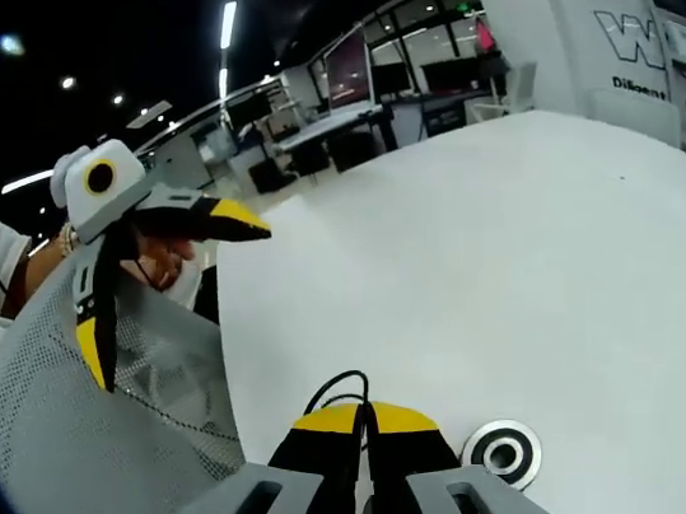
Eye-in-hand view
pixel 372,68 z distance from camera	0.499 m
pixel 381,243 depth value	0.285 m
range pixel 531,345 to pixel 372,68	0.610 m
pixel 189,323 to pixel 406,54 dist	4.305 m
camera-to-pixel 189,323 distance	0.257 m
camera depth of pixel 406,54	3.072 m
